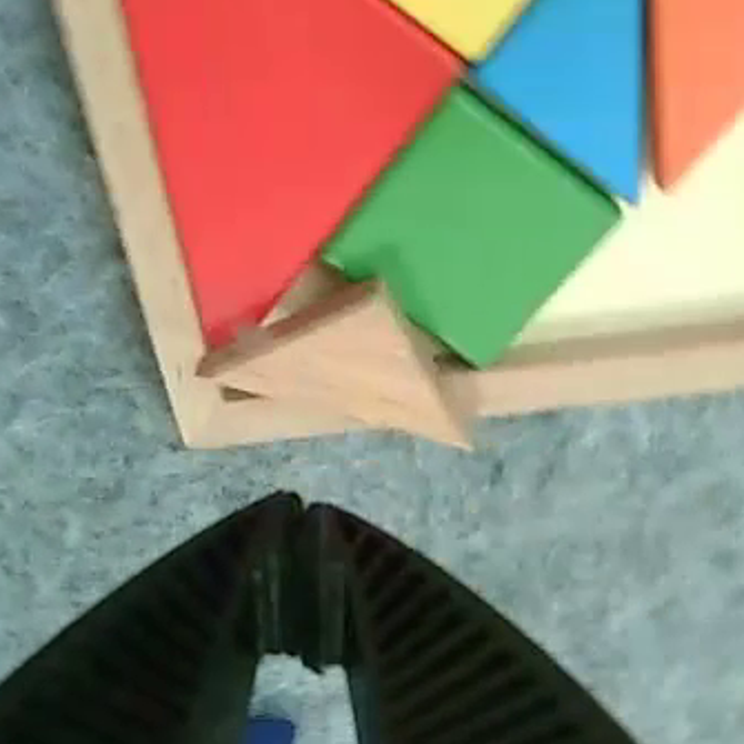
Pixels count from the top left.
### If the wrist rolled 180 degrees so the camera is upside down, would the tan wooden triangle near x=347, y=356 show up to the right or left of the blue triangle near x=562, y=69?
Right

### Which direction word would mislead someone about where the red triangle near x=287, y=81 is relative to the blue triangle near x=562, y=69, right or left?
Right

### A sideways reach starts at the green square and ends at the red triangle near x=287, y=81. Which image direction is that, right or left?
Left

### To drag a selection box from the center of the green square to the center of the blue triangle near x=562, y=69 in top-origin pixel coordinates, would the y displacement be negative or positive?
Negative

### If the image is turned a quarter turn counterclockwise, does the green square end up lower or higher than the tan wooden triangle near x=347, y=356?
Higher

